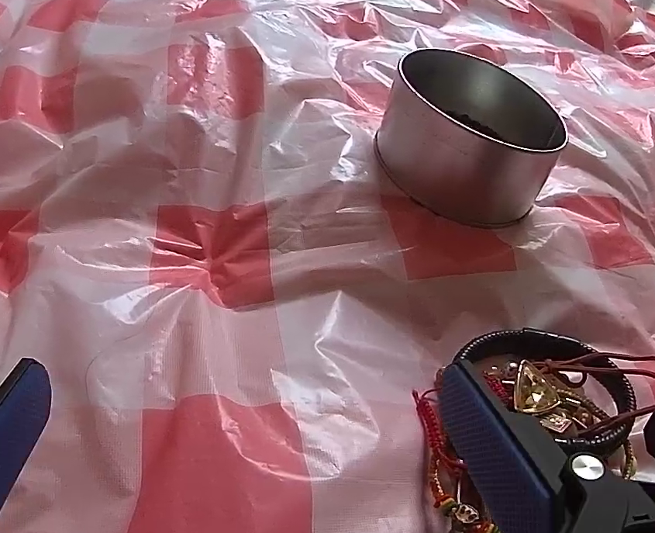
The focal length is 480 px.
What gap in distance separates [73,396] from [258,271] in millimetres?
94

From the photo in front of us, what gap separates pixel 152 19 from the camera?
0.285m

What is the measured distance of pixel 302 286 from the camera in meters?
0.198

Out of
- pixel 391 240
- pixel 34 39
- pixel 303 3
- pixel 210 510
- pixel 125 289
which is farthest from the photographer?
pixel 303 3

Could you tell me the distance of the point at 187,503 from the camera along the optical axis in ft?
0.407

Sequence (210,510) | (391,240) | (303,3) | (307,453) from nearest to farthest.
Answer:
(210,510) → (307,453) → (391,240) → (303,3)

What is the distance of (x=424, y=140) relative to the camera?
0.705ft

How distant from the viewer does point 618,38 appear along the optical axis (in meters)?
0.509

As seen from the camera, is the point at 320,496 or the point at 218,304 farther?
the point at 218,304

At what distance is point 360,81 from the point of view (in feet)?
0.986

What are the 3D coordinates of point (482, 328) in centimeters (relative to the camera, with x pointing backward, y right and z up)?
(-20.0, 6.8, -2.7)

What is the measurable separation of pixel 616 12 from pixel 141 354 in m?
0.692

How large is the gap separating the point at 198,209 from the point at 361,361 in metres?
0.103

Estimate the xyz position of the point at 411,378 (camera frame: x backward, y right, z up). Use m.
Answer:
(-0.180, 0.033, -0.043)

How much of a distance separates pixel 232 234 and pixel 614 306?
0.193 metres

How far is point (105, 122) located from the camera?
0.218 m

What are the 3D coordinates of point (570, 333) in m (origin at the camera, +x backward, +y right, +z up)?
(-0.204, 0.116, -0.033)

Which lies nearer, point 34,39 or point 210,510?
point 210,510

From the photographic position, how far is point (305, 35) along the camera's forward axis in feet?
1.005

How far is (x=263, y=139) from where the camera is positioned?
24.0cm

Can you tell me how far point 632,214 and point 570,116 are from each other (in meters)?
0.089

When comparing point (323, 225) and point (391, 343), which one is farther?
point (323, 225)

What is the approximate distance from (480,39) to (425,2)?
2.61 inches
